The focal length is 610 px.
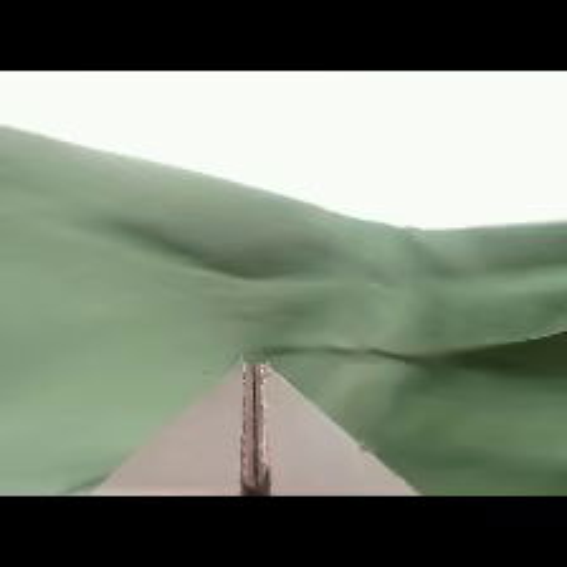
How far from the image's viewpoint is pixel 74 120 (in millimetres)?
256

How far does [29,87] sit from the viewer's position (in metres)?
0.24

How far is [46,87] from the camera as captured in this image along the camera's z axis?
249 millimetres
